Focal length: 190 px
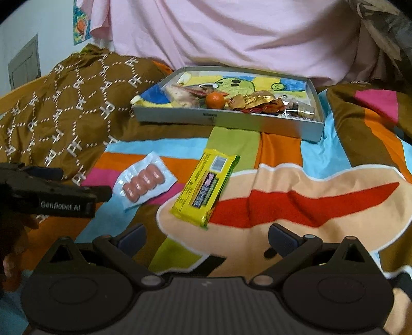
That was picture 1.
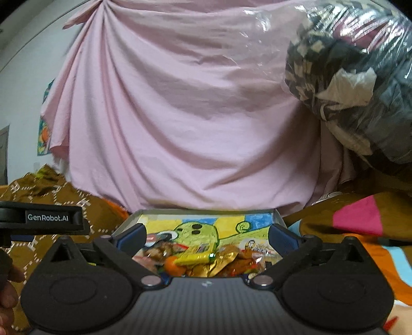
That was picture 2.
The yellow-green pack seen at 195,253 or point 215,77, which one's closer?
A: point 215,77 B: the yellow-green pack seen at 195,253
B
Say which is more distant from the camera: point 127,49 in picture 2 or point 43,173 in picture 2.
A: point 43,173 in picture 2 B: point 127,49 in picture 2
B
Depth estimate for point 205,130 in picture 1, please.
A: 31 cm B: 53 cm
A
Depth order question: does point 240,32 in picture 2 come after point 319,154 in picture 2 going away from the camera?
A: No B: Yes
A
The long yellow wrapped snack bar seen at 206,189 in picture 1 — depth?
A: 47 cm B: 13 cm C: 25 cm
C
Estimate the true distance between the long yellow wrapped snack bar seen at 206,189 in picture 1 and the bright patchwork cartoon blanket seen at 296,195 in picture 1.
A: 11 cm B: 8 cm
A
